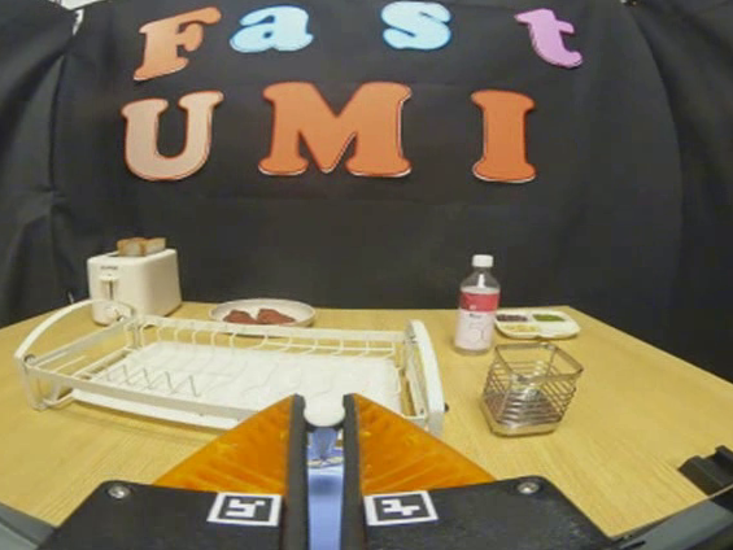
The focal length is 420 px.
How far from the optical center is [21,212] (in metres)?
0.785

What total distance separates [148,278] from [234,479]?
0.671 metres

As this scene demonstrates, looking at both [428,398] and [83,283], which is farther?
[83,283]

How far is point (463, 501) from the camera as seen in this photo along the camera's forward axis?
0.237 feet

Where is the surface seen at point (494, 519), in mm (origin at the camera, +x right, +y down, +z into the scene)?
(26, 53, 65)

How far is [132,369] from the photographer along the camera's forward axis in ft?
1.581

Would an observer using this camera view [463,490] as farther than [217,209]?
No

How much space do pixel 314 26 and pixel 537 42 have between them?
549mm

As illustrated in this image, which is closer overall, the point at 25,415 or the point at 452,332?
the point at 25,415

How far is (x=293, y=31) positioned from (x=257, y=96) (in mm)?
210

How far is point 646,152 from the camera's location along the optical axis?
2.863 ft

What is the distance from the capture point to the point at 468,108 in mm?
869

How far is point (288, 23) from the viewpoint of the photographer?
828 mm

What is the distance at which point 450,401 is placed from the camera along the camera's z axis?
1.602 ft

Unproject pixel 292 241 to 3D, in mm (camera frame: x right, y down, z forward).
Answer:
(-161, -83, 917)

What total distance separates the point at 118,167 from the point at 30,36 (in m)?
0.541

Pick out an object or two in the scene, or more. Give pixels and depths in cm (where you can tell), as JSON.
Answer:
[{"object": "white wire dish rack", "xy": [222, 369]}, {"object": "bottle", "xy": [478, 304], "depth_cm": 60.6}, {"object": "small wire mesh basket", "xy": [531, 388]}, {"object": "small paint tray", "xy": [535, 324], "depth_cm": 75.1}, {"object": "white toaster", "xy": [132, 278], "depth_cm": 62.9}]

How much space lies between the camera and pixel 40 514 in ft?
0.627
